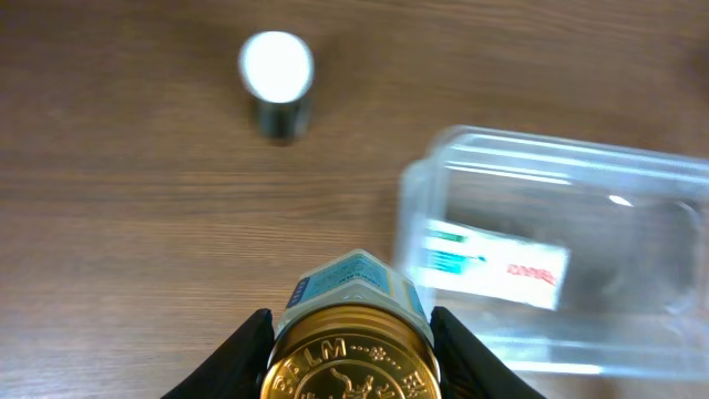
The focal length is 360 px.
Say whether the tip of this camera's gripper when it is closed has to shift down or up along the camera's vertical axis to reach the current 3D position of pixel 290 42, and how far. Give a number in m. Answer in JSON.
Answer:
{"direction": "up", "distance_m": 0.108}

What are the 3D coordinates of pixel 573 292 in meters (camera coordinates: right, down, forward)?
(0.193, 0.081, 0.316)

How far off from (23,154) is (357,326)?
0.975 ft

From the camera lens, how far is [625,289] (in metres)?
0.324

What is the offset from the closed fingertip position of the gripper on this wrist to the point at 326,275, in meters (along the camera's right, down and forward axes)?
(-0.008, -0.012, 0.010)

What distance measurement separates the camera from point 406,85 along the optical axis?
29.1cm

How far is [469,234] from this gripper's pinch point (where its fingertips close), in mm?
187

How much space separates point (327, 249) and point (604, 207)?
250 mm

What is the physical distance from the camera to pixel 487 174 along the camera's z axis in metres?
0.303

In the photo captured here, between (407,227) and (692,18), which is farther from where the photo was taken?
(692,18)

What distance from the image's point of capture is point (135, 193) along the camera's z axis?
0.261 meters

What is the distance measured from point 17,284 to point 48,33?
0.177 meters

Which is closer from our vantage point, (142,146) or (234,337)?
(234,337)

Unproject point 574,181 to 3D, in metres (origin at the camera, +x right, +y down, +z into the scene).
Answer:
(0.193, -0.017, 0.315)

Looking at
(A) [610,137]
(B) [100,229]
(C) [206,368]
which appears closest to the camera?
(C) [206,368]

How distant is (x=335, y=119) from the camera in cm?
28.2

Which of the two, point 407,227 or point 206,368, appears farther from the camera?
point 407,227

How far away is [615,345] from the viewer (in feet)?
1.059

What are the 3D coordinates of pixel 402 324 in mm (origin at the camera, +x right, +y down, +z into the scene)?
(10, 27, 80)

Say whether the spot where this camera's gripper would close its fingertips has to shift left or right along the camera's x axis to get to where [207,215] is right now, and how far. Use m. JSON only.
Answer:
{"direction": "left", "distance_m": 0.110}

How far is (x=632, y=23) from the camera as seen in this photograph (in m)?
0.322

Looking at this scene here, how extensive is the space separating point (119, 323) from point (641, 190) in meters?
0.451

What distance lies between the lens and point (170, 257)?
0.868 feet

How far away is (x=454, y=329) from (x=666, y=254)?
1.204ft

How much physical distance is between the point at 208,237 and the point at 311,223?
0.077m

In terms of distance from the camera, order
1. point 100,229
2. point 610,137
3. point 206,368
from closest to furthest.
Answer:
point 206,368 → point 100,229 → point 610,137

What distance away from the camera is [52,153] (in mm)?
252
